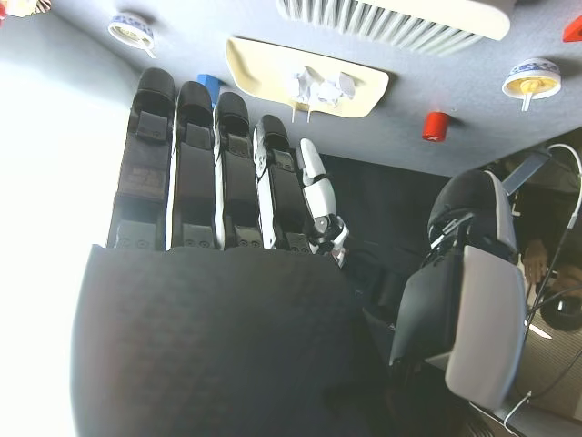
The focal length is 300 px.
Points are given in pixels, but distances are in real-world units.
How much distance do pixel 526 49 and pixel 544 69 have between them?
2.0 centimetres

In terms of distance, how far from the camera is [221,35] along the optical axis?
0.979ft

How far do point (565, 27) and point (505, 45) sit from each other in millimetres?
38

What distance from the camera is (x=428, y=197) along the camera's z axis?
83.3 cm

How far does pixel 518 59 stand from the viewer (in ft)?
0.785

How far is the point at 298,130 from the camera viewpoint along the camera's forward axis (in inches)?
22.96

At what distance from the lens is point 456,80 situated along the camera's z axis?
0.293 metres

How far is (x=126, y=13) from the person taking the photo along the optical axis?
27.8 centimetres

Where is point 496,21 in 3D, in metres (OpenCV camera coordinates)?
(0.116, -0.129, 0.172)

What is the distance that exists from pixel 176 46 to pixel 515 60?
0.338 meters

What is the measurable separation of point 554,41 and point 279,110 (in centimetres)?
36.3

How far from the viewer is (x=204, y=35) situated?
304 millimetres

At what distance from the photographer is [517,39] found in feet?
0.710

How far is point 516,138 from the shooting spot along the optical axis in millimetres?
414

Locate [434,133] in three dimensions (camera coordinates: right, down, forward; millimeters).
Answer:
(170, -136, 383)

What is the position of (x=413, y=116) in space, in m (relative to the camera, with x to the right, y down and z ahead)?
(0.152, -0.166, 0.406)

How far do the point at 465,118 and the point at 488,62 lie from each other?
137 mm
